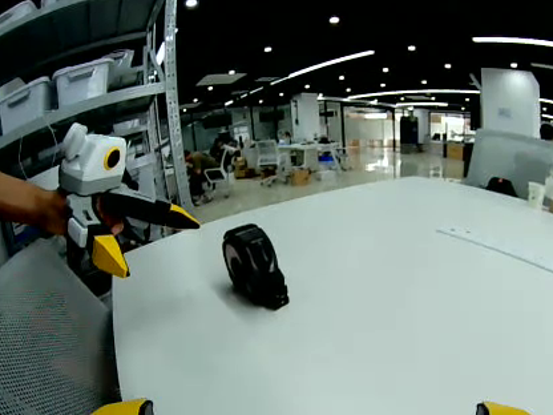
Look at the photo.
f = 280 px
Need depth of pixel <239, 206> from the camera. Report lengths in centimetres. 367.0 centimetres.
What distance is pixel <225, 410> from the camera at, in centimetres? 17.6 centimetres.
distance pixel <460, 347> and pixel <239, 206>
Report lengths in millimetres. 3537 millimetres.
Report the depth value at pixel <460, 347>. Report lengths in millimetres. 196 millimetres.
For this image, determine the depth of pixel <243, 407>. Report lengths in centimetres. 17.7 centimetres.
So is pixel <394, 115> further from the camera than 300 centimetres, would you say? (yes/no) Yes.
